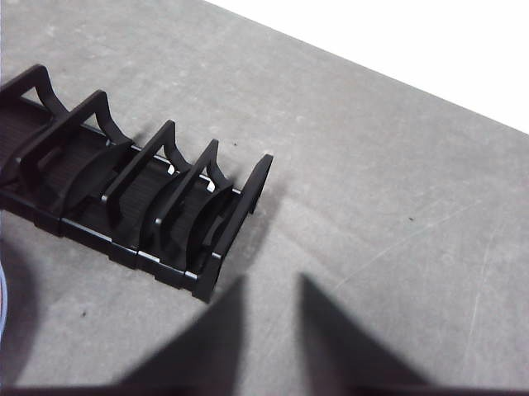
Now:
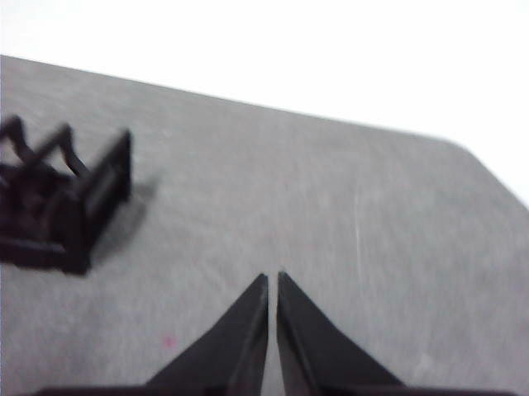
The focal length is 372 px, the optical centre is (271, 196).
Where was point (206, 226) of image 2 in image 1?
[321, 262]
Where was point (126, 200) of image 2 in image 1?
[253, 213]
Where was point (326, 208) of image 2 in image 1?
[449, 262]
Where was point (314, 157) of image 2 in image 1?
[451, 181]
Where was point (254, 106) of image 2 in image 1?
[398, 86]
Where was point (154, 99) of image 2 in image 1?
[293, 64]
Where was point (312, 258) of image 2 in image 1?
[421, 331]
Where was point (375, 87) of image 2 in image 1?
out of view
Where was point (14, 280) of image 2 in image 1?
[151, 295]
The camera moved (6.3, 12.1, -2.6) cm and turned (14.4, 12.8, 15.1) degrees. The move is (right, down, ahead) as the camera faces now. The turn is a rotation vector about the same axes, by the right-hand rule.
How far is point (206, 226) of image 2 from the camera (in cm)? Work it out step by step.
Match in image 1: (321, 262)
Lens distortion: small
Corrected for the turn = (321, 262) rotated by (-14.4, -12.8, -15.1) degrees = (268, 357)
Parallax in y = 357 − 226 = 131 px
Pixels from centre = 357 − 196 = 161 px
Depth = (focal length × move down − pixels from centre × move ahead) ÷ parallax = (372 × 12.1 − 161 × (-2.6)) ÷ 131 = (4501.2 − (-418.6)) ÷ 131 = 4919.8 ÷ 131 = 37.6 cm
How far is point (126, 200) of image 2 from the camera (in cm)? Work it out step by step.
Match in image 1: (253, 213)
Lens distortion: small
Corrected for the turn = (253, 213) rotated by (-14.4, -12.8, -15.1) degrees = (184, 328)
Parallax in y = 328 − 200 = 128 px
Pixels from centre = 328 − 196 = 132 px
Depth = (focal length × move down − pixels from centre × move ahead) ÷ parallax = (372 × 12.1 − 132 × (-2.6)) ÷ 128 = (4501.2 − (-343.2)) ÷ 128 = 4844.4 ÷ 128 = 37.8 cm
